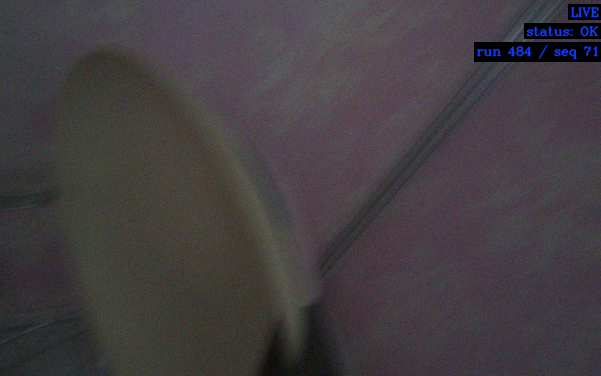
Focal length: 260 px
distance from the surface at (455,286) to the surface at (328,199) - 28.4 centimeters.
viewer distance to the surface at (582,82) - 37.8 centimeters.
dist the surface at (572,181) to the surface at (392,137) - 26.4 centimeters.
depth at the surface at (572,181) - 38.4 centimeters.
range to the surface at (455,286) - 49.7 centimeters.
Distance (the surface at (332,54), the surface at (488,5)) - 26.3 centimeters.
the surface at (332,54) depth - 33.2 centimeters.
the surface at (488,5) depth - 37.9 centimeters.
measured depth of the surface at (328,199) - 56.1 centimeters.
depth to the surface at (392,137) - 50.3 centimeters.
